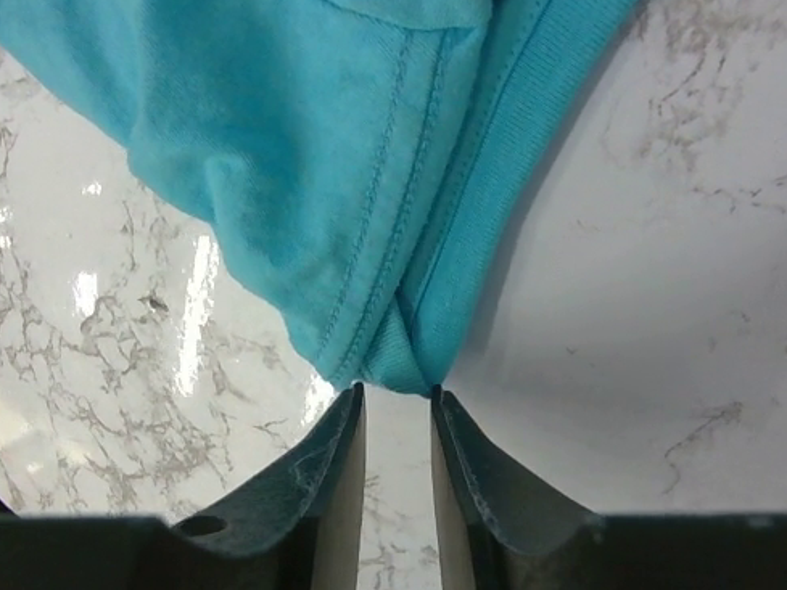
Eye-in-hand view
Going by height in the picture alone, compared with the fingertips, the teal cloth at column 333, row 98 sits higher.
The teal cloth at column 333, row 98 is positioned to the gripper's left.
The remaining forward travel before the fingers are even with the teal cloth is 3.8 cm.
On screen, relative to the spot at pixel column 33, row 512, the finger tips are higher.
